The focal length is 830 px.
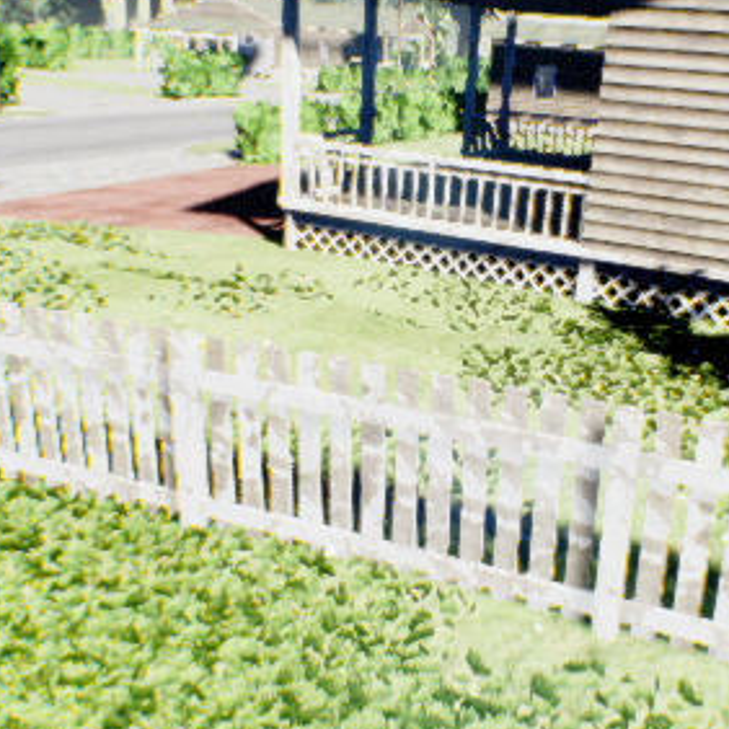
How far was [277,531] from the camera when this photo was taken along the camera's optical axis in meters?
4.87

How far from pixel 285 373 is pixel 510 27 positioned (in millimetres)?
18588

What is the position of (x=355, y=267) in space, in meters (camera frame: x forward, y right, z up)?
(12.78, -0.08, 1.54)

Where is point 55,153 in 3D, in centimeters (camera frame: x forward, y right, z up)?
(2658, -941, 665)

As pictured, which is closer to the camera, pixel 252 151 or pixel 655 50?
pixel 655 50

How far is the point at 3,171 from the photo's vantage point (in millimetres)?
23048

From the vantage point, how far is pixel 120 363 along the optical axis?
4.98 meters

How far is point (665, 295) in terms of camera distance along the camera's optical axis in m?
11.9

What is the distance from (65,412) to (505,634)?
9.81 feet

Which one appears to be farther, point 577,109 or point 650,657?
point 577,109

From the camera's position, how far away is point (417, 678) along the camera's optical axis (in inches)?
150

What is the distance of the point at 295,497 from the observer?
529 cm

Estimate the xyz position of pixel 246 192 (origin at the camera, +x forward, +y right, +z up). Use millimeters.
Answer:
(20318, -2752, 4249)

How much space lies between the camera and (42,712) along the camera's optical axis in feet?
12.1

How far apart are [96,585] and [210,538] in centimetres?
67

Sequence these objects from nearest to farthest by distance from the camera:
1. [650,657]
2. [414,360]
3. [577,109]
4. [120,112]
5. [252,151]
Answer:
[650,657] → [414,360] → [252,151] → [577,109] → [120,112]

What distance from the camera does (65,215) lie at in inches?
692

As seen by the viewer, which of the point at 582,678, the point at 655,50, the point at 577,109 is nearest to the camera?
the point at 582,678

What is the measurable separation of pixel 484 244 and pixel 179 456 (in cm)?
802

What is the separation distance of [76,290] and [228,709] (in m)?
7.11

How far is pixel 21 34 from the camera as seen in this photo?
6382cm

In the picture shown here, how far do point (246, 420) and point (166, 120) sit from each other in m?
35.2

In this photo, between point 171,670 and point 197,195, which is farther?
point 197,195
